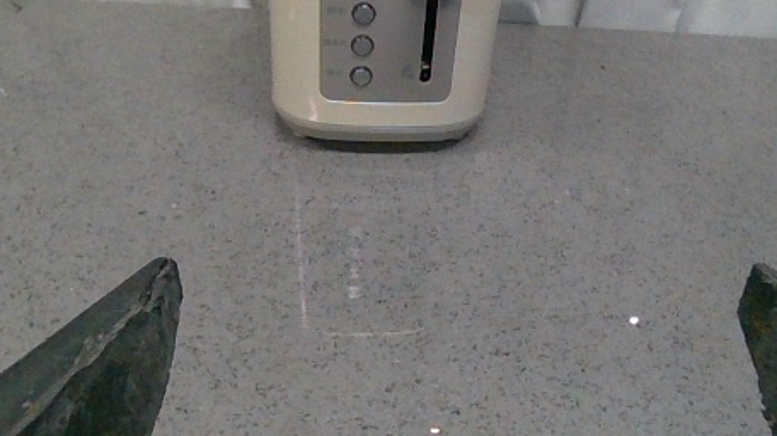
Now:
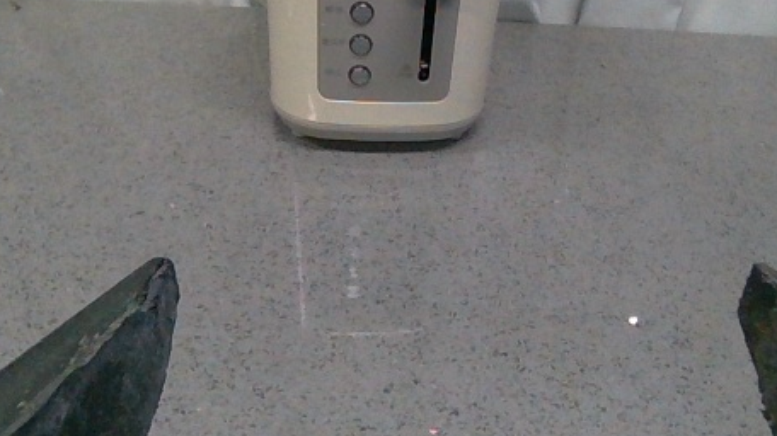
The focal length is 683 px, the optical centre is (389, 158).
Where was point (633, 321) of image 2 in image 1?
[633, 321]
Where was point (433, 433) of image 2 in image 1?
[435, 432]
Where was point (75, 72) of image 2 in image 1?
[77, 72]
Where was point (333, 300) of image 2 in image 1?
[334, 300]
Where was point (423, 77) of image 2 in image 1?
[424, 78]
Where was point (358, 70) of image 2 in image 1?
[360, 71]
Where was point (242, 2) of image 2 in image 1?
[243, 3]
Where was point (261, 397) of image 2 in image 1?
[263, 396]
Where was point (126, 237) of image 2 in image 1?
[129, 237]
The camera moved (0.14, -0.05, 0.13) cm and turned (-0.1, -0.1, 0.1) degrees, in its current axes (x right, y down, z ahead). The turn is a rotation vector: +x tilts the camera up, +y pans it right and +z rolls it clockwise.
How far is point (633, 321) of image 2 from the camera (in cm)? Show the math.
Same point in image 1: (633, 321)
Lens distortion: small
With the camera's turn undone = (633, 321) rotated by (0.1, 0.1, -0.1) degrees = (635, 319)
Shift in x = 635 − 633 = 2 px, too small to triangulate
Depth by eye ≈ 36.2 cm
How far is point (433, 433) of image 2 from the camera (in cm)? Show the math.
Same point in image 1: (435, 432)
Lens distortion: small
With the camera's turn undone = (435, 432) rotated by (0.1, 0.1, -0.1) degrees = (437, 431)
Shift in x = 437 − 433 = 4 px, too small to triangulate
Depth by eye ≈ 29.7 cm
